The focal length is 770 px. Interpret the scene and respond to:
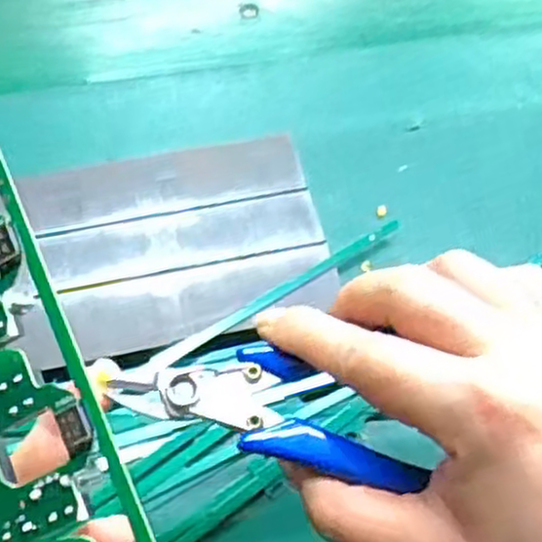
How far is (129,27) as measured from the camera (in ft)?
1.424

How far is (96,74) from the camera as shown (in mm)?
407

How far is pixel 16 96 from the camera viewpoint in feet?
1.285

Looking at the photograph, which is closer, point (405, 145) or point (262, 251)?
point (262, 251)

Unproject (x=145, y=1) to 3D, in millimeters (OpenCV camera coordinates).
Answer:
(-74, -159, 447)

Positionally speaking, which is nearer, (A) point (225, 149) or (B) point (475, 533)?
(B) point (475, 533)

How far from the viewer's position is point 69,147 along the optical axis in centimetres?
37.3

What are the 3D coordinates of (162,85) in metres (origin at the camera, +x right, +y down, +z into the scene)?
(-0.058, -0.098, 0.403)

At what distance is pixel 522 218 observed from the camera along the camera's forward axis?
1.286 ft

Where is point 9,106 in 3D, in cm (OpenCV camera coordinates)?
(-13.5, -8.5, 38.5)

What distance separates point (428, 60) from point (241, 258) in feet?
0.546

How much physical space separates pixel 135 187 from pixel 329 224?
3.69 inches

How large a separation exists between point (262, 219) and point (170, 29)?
0.145 m

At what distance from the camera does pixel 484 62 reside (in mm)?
431

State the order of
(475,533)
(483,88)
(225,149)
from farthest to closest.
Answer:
(483,88) → (225,149) → (475,533)

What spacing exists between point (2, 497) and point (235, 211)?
7.96 inches

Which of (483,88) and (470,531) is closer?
(470,531)

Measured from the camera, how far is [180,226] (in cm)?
35.6

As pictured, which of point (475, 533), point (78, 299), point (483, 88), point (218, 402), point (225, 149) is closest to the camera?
point (475, 533)

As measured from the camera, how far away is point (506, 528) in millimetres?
204

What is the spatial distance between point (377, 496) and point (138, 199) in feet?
0.618

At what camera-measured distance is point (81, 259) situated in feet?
1.113

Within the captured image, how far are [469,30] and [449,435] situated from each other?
301 millimetres
